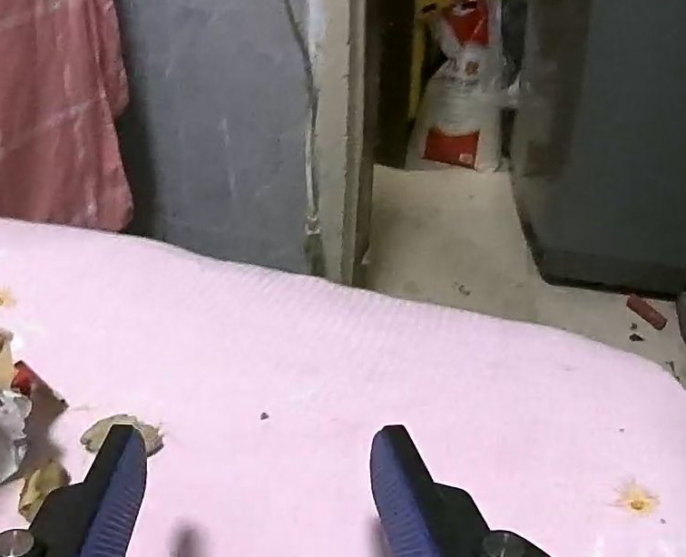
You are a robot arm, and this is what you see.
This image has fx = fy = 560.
Operator: I'd like to know the distance between the surface at x=63, y=220 and the surface at x=496, y=518. A rough figure will do. Don't use digits.
Robot: Forty-nine centimetres.
Operator: What's the distance from my viewpoint to the surface at x=63, y=220? A rough figure will do. Don't use digits.
Robot: Fifty centimetres.
Operator: What is the depth value of the surface at x=463, y=327? A rough figure will do. Don't use digits.
Robot: Twenty-four centimetres.
Operator: i need the depth for the surface at x=447, y=112
A rough figure will do. Don't use digits.
Robot: One hundred forty-four centimetres.
